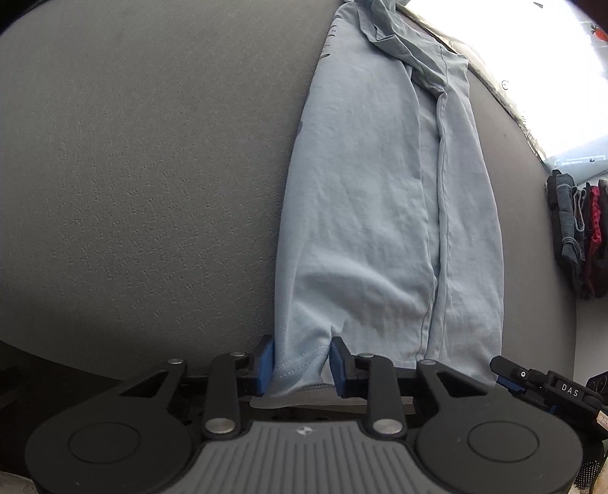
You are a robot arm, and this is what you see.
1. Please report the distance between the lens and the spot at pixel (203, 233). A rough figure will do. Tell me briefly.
About 162 mm from the camera.
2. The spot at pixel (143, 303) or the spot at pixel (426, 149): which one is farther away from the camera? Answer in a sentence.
The spot at pixel (426, 149) is further.
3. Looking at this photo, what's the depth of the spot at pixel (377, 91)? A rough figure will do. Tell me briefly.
Looks like 245 mm.
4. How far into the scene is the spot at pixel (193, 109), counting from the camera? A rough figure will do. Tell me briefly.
Somewhere near 170 mm.
